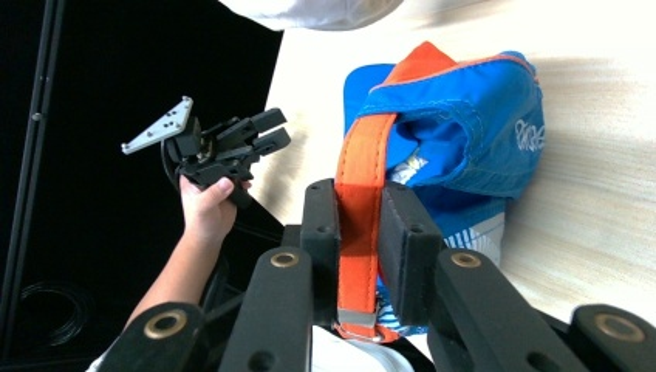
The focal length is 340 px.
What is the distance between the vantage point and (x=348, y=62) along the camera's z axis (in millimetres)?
374

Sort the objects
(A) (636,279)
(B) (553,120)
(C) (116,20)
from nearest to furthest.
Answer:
(A) (636,279) < (B) (553,120) < (C) (116,20)

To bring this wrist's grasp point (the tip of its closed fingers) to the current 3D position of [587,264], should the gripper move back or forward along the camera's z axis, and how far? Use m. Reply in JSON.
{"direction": "forward", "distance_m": 0.049}

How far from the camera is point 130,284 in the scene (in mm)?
1212

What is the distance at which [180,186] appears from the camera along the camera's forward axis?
0.419 m

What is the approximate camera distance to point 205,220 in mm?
418

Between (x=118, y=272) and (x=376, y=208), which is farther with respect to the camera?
(x=118, y=272)

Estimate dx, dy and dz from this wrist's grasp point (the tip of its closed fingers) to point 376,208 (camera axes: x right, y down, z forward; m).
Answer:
(0.006, 0.000, -0.012)

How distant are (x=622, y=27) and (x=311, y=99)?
0.322m

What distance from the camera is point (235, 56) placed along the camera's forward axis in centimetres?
115.7

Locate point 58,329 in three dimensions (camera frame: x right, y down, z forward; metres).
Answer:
(-0.922, 0.492, 1.142)

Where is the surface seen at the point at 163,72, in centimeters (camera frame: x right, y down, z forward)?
(-52.4, -36.2, 106.7)

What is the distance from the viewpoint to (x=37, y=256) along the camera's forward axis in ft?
3.430

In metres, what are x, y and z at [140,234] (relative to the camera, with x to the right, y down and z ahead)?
(-0.657, 0.172, 1.172)

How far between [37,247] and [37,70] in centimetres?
53.3

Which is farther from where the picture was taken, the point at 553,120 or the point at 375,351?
the point at 375,351

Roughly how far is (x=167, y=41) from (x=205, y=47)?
0.367ft

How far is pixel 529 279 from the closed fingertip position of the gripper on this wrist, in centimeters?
13.1

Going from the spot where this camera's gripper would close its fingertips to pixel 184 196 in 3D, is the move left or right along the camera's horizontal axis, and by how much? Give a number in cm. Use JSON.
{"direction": "left", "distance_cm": 18.5}

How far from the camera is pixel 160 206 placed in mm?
1174

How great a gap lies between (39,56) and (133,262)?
0.693m

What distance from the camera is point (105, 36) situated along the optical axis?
0.970 m

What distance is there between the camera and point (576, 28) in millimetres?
182

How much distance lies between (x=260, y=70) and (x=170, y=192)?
0.537 metres

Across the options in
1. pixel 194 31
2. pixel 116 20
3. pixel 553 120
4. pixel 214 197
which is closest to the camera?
pixel 553 120

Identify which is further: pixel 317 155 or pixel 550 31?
pixel 317 155

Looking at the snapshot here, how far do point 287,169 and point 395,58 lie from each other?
0.729ft
